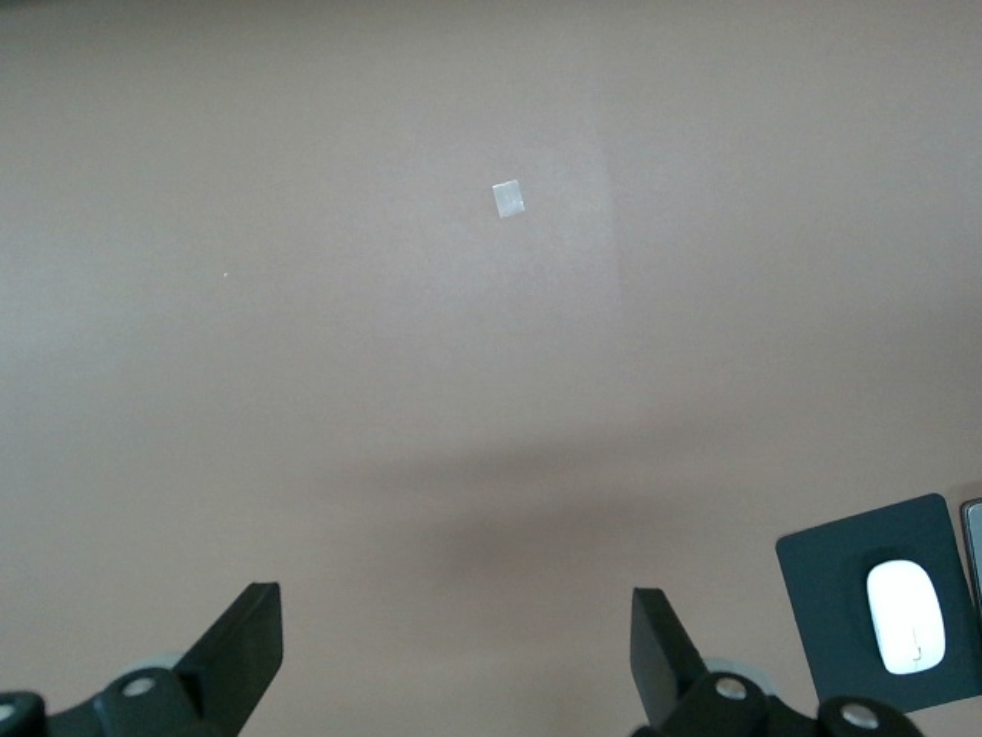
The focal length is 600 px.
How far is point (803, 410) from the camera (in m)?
0.552
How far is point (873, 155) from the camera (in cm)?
52.6
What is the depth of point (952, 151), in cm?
52.3
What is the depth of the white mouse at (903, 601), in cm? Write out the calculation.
Actual size ≈ 10.8 cm
Opposite edges: (894, 561), (919, 672)
Size in pixels = sqrt((919 - 894)^2 + (672 - 561)^2) = 114 px
Depth = focal length * actual size / size in pixels = 600 * 10.8 / 114 = 56.8 cm
